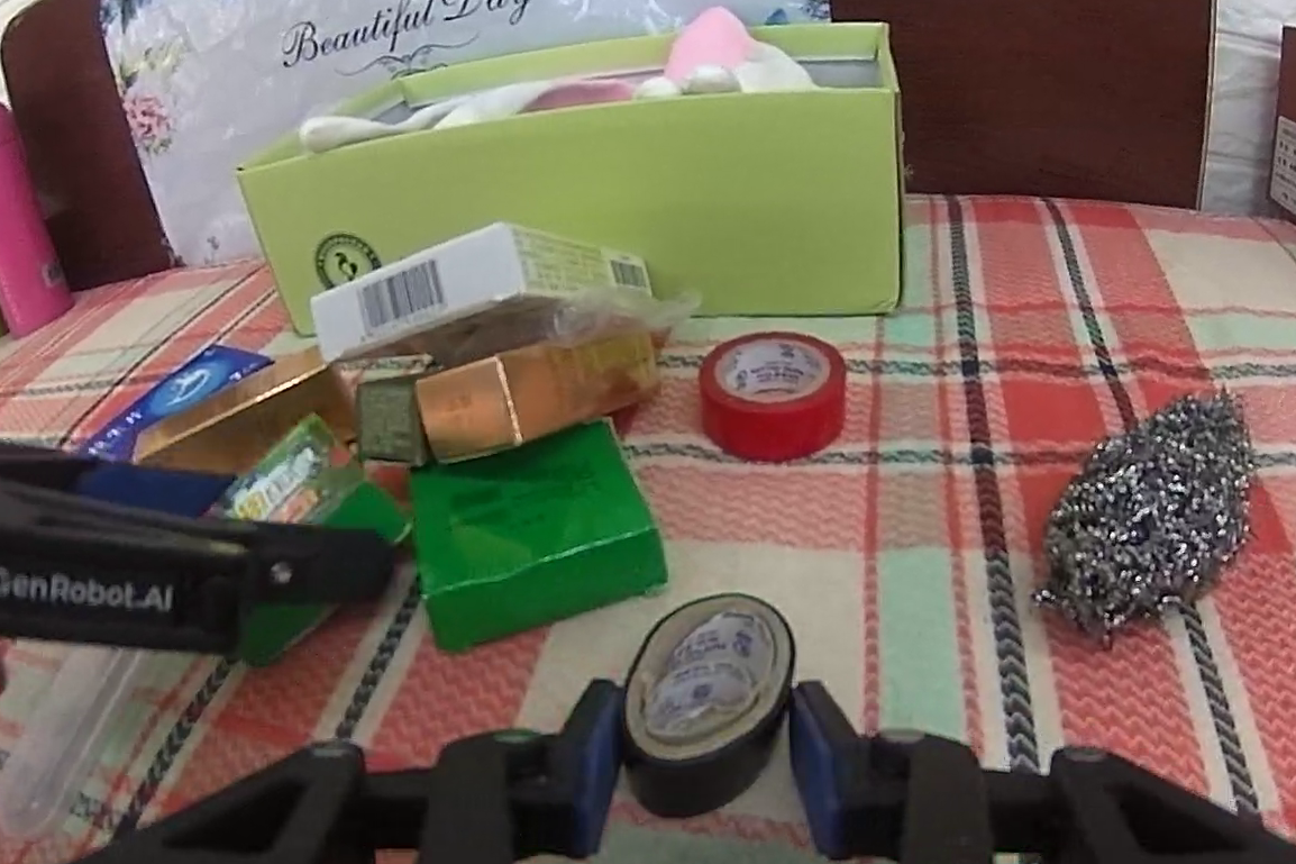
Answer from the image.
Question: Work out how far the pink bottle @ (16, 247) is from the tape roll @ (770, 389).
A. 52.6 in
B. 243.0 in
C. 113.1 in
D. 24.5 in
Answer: D.

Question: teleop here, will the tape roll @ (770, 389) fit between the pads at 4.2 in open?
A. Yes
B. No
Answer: A.

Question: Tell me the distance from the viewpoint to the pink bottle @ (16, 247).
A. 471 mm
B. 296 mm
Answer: A.

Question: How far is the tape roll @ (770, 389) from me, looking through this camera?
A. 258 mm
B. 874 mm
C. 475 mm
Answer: A.

